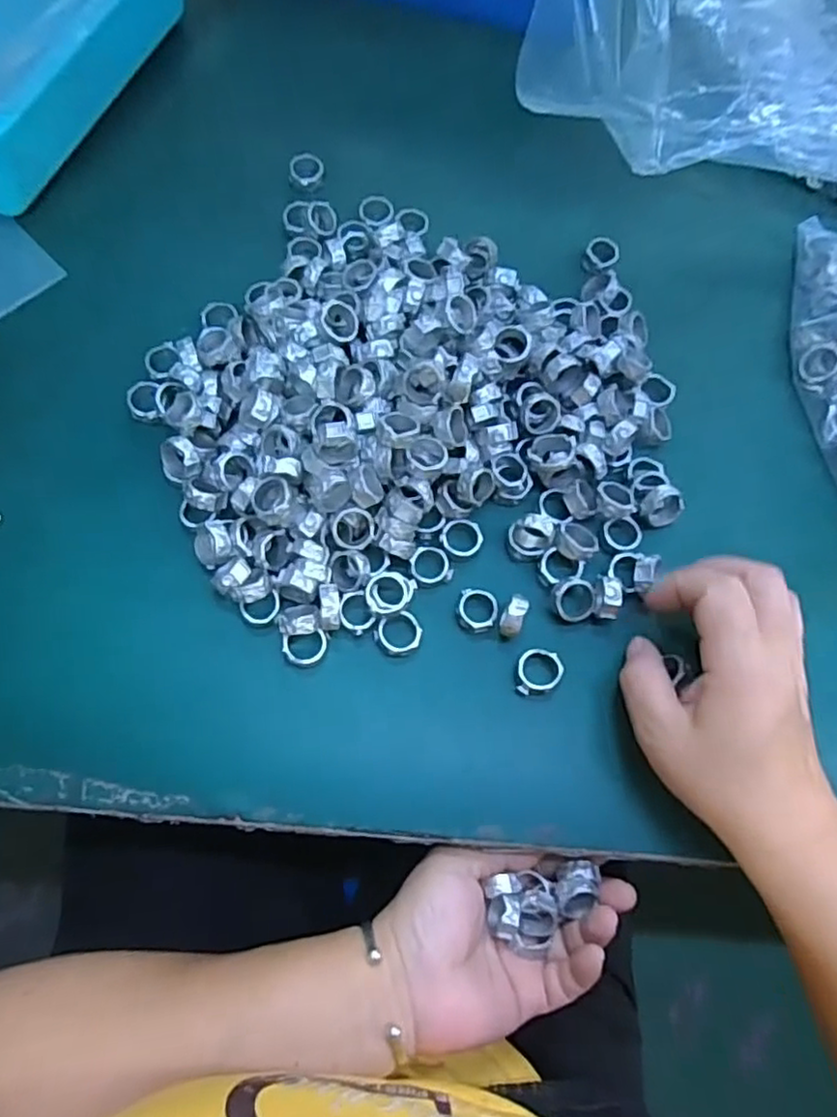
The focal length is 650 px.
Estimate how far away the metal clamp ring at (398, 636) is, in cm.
33.0
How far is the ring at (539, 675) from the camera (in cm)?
33.0
